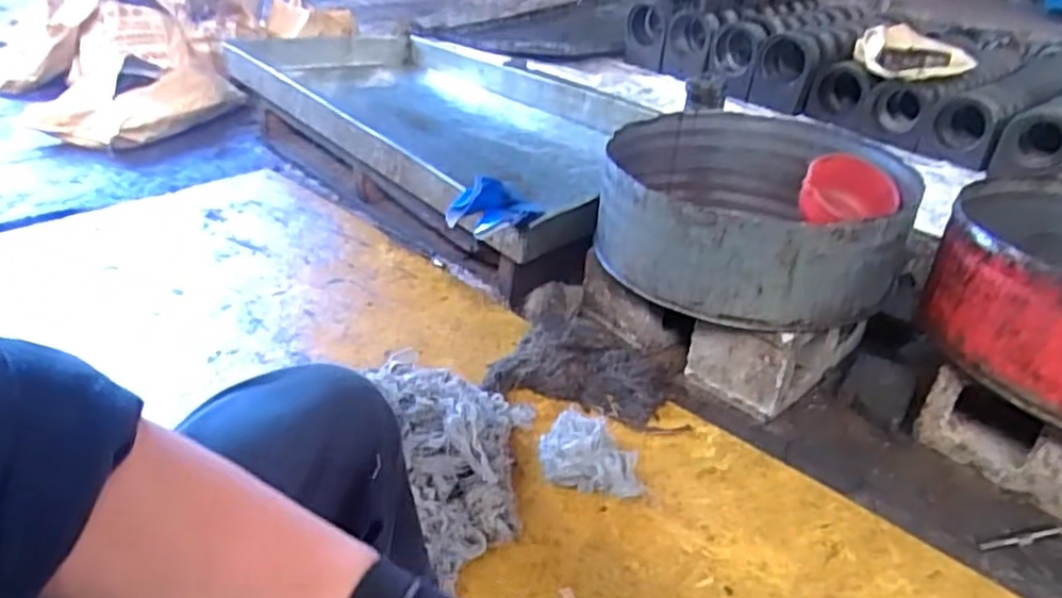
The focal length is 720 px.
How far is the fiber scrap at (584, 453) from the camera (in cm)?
112.2
